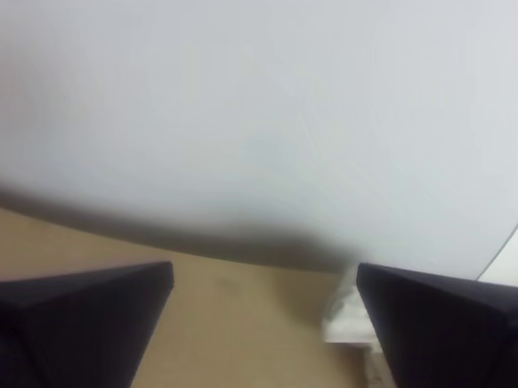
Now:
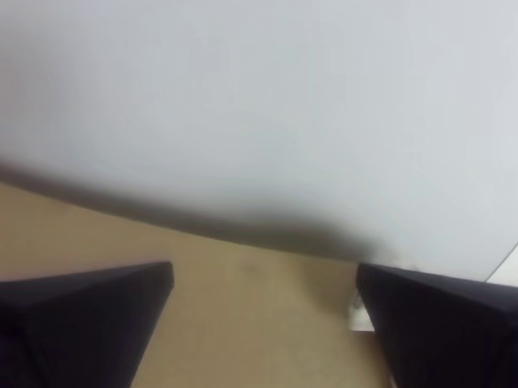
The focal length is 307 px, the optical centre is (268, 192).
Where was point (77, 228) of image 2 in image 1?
[63, 248]
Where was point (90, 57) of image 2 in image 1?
[69, 81]
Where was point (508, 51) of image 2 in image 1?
[484, 54]
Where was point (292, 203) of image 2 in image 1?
[271, 217]
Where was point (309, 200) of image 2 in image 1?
[287, 213]
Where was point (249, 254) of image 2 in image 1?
[227, 270]
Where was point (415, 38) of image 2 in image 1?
[384, 48]
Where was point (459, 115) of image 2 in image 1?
[435, 122]
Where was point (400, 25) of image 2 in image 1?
[368, 36]
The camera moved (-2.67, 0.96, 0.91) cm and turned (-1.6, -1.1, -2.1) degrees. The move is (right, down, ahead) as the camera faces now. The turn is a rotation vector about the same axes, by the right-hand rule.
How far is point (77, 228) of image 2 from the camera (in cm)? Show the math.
Same point in image 1: (63, 248)
Lens distortion: too large to triangulate
Estimated depth ≈ 36.2 cm
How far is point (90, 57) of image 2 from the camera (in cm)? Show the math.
Same point in image 1: (69, 81)
Lens distortion: too large to triangulate
Estimated depth ≈ 37.3 cm
